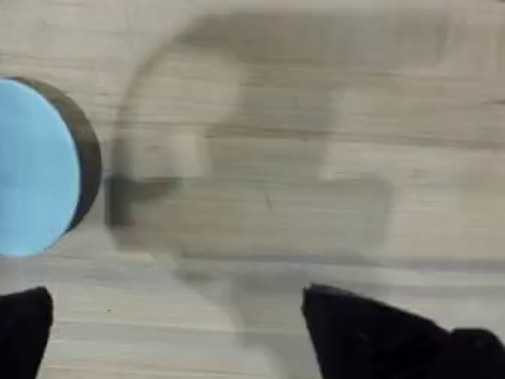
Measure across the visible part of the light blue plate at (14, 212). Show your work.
Real size ≈ 11.4 cm
Edges: (6, 80), (19, 256)
Apparent size = sqrt((19 - 6)^2 + (256 - 80)^2) = 176 px
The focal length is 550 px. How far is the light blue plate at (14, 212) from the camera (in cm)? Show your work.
Distance from the camera = focal length * real size / apparent size = 550 * 11.4 / 176 = 35.6 cm
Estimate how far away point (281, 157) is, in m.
0.378
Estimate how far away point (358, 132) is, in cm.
37.2
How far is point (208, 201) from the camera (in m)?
0.388
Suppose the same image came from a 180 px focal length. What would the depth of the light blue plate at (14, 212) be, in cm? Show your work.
Distance from the camera = focal length * real size / apparent size = 180 * 11.4 / 176 = 11.7 cm
